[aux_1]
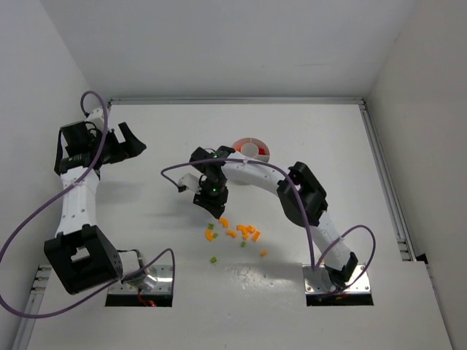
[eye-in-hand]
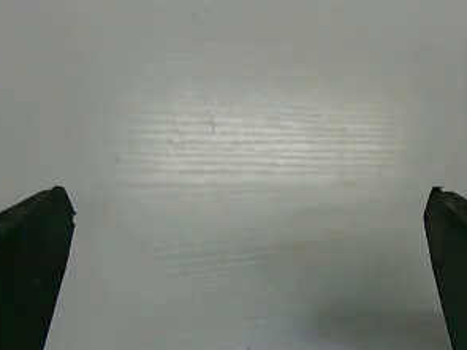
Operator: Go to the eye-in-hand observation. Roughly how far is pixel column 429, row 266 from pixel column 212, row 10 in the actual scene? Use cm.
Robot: 21.8
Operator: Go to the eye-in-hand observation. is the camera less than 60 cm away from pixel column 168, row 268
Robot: Yes
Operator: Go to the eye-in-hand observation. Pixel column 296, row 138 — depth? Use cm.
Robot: 37.5
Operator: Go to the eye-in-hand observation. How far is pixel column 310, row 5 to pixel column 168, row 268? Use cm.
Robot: 18.0
